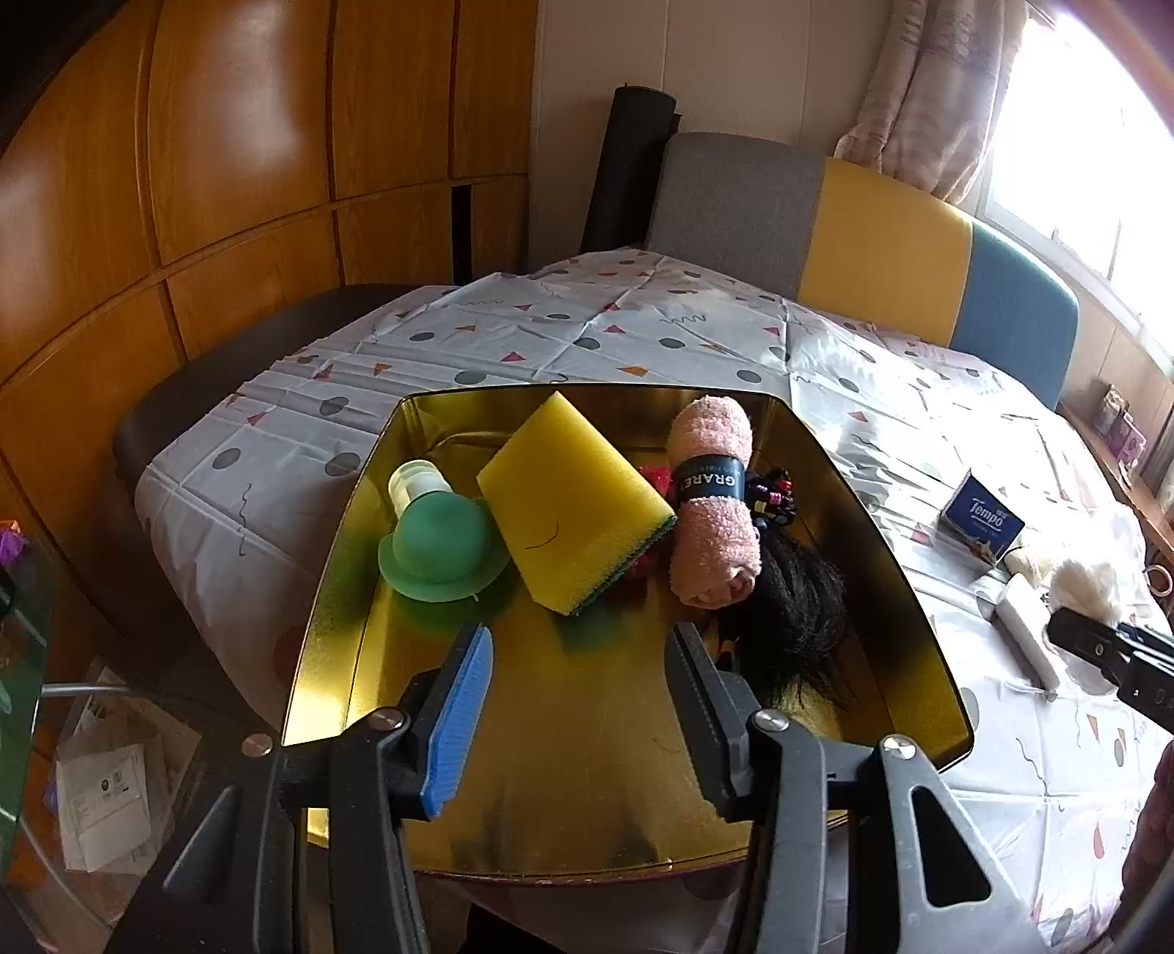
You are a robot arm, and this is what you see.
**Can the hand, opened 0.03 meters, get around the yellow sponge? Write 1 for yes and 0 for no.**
0

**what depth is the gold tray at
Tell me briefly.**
Roughly 0.167 meters from the viewpoint.

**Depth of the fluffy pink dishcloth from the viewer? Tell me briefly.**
The camera is 0.202 meters from the fluffy pink dishcloth.

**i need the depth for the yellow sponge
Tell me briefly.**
I'd say 0.198 meters.

